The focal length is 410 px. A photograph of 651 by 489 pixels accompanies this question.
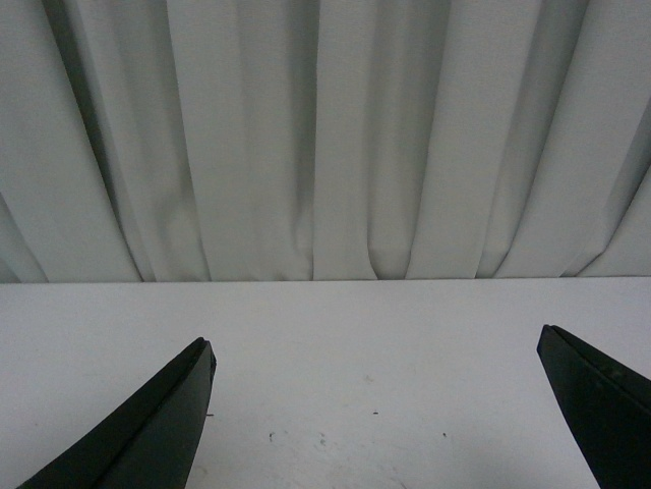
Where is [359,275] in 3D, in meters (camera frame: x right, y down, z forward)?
(0.047, 0.036, 0.566)

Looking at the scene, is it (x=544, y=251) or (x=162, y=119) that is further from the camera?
(x=544, y=251)

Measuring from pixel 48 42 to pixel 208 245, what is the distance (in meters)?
0.266

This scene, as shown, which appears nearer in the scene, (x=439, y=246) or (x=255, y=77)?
(x=255, y=77)

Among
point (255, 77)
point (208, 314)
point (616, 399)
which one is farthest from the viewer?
point (208, 314)

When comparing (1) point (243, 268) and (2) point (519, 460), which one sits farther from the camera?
(1) point (243, 268)

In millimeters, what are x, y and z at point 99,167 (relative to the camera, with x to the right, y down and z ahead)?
(-274, -99, 487)

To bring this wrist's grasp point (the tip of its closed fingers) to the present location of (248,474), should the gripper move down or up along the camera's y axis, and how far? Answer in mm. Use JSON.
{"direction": "down", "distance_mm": 165}

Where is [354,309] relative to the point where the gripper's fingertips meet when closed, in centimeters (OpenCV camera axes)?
(2.9, 5.4, 42.0)

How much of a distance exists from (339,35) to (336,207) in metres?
0.185

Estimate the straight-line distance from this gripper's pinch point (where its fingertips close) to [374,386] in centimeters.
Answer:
33.8

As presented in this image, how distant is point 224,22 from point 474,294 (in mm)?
433

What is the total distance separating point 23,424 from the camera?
38.2cm

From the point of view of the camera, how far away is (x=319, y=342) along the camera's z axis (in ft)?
1.539

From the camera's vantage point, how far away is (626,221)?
504 mm

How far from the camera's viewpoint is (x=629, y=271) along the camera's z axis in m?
0.565

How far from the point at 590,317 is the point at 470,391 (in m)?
0.214

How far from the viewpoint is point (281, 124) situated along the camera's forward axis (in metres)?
0.431

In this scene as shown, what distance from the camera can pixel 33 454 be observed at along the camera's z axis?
355mm

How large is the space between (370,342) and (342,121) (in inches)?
9.71

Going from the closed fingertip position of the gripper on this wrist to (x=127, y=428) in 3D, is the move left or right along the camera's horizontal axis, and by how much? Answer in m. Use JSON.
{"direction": "left", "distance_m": 0.042}

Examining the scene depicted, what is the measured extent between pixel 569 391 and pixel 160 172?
0.472 metres

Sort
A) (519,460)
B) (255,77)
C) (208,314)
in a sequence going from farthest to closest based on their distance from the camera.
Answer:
(208,314) > (255,77) > (519,460)

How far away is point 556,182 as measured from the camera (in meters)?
0.457

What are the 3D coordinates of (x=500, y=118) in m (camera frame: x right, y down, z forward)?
(0.177, -0.132, 0.408)

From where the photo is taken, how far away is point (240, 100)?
408 mm

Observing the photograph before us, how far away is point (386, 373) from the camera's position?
429 millimetres
